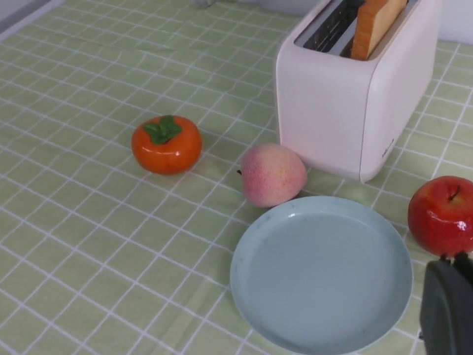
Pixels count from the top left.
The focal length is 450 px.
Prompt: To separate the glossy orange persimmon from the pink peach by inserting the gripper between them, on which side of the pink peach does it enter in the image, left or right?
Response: left

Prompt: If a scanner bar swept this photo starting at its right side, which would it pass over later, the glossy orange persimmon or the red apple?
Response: the glossy orange persimmon

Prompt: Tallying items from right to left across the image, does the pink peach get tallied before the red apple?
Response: no

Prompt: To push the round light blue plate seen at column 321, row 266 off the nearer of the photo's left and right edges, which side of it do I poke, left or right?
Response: left

